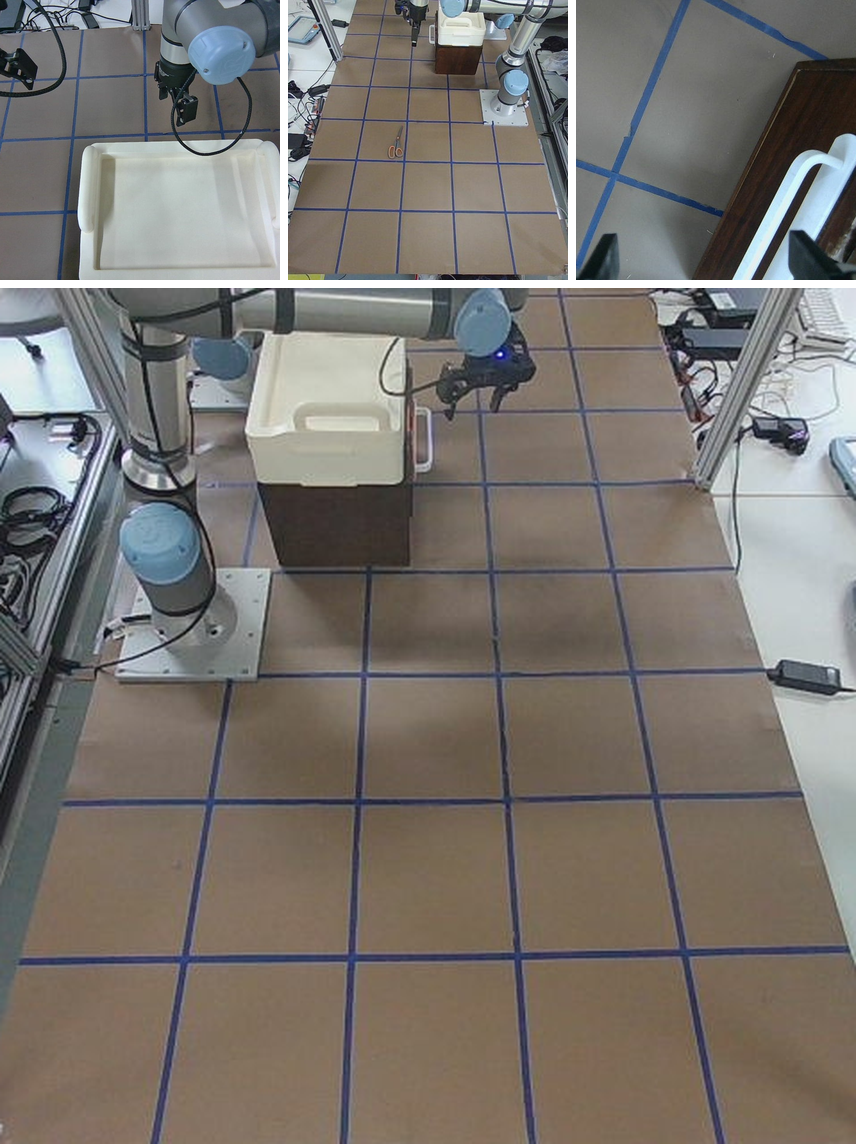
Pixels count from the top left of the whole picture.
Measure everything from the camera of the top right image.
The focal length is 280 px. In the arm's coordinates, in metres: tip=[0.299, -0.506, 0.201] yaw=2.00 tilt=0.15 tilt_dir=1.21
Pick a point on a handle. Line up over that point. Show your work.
Handle: pixel (817, 203)
Where the gripper would land: (673, 149)
Offset right in the picture ≈ 0.099 m
Offset up in the picture ≈ -0.008 m
Picture right, in the arm's axes = (cos(yaw), sin(yaw)) = (cos(2.00), sin(2.00)) = (-0.416, 0.909)
Picture up, in the arm's axes = (-sin(yaw), cos(yaw)) = (-0.909, -0.416)
Move = offset right · picture right + offset up · picture up = 0.099 · (-0.416, 0.909) + (-0.008) · (-0.909, -0.416) = (-0.034, 0.093) m
New position = tip + move = (0.299, -0.506) + (-0.034, 0.093) = (0.265, -0.413) m
Length of the move = √((-0.034)² + 0.093²) = 0.099 m
Lined up before moving (within 0.02 m)? 0.099 ≥ 0.02, so no
